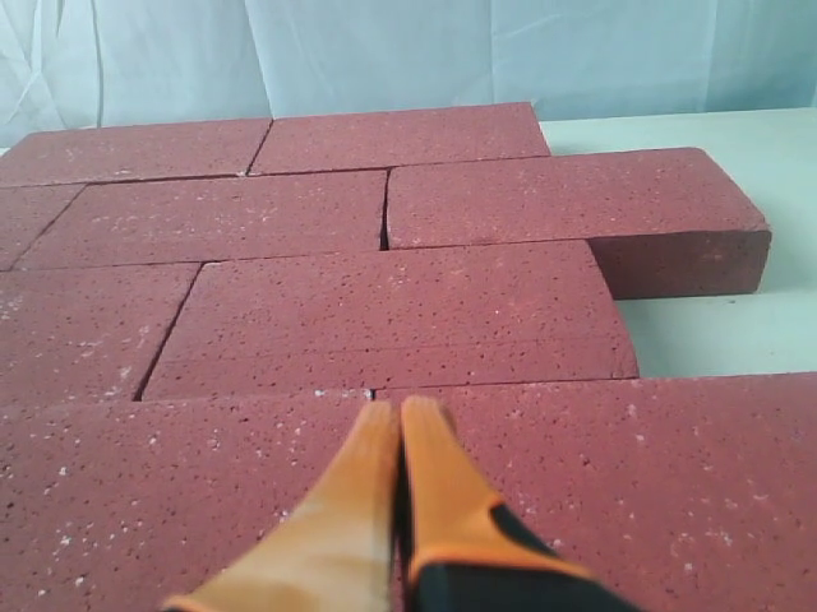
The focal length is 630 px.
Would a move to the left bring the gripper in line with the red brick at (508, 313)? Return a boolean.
False
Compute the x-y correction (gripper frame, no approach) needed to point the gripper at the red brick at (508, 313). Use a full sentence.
In the tool frame, pointing the fingers straight at the red brick at (508, 313) calls for a shift of 0.057 m right and 0.061 m down.
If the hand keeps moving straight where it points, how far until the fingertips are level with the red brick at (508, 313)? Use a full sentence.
The axial distance from the jaws to the red brick at (508, 313) is 0.203 m.
